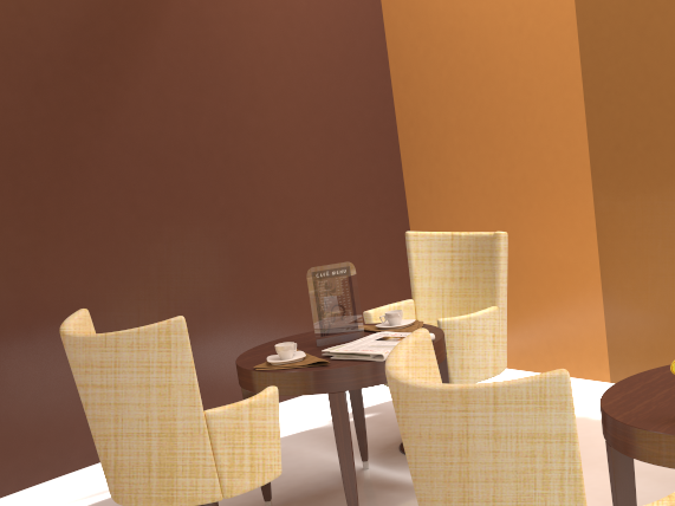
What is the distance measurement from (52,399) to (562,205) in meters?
2.72

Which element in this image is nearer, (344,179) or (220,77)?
(220,77)

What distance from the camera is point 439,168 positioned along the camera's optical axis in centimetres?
618

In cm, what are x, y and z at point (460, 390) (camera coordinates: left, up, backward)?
(-25, -28, -214)

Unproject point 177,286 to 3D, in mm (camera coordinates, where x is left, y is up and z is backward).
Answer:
(826, -179, -5565)

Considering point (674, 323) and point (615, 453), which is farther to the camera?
point (674, 323)

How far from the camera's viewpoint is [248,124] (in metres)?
5.83

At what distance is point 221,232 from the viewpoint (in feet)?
18.8

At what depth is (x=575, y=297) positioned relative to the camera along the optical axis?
5.45 m

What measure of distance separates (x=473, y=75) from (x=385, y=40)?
2.57 ft

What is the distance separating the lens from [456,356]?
4684mm

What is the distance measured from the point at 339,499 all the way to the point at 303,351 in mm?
726

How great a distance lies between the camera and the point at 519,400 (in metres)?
2.07

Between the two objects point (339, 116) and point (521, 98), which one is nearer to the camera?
point (521, 98)

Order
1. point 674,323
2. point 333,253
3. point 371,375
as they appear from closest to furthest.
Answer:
point 371,375
point 674,323
point 333,253

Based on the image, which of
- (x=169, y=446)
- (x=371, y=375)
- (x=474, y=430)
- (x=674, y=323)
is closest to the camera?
(x=474, y=430)

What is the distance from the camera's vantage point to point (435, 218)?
629 cm

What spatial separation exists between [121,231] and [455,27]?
213cm

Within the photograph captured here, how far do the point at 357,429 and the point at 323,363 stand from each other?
2.87 feet

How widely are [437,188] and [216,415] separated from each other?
2.98 metres

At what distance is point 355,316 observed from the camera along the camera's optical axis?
14.6 ft

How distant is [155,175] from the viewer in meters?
5.49

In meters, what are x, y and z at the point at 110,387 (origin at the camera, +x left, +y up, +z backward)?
(0.76, -0.45, -3.58)
